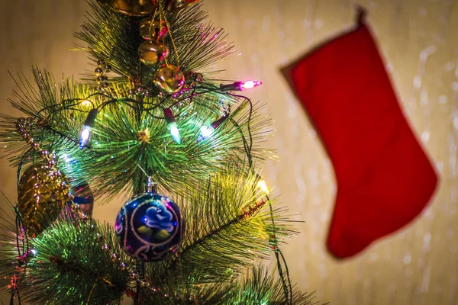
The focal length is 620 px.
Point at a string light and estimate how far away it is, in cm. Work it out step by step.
Pixel: (240, 85)
Edge pixels: (220, 88), (262, 83)
Size in pixels = sqrt((262 - 220)^2 + (88 - 83)^2) = 42 px
Actual size: about 3.9 cm
Distance = focal length * actual size / size in pixels = 620 * 3.9 / 42 = 57.6 cm
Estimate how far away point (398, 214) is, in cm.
105.6
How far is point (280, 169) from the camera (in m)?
1.090
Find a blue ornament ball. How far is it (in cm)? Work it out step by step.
Pixel: (149, 227)
Edge pixels: (139, 194), (159, 260)
Size in pixels = sqrt((159 - 139)^2 + (260 - 194)^2) = 69 px
Actual size: about 5.7 cm
Distance = focal length * actual size / size in pixels = 620 * 5.7 / 69 = 51.2 cm
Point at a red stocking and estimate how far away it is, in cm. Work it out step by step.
Pixel: (362, 142)
Edge pixels: (337, 39), (387, 233)
Size in pixels = sqrt((387 - 337)^2 + (233 - 39)^2) = 200 px
Actual size: about 33.7 cm
Distance = focal length * actual size / size in pixels = 620 * 33.7 / 200 = 104.5 cm
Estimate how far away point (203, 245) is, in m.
0.595
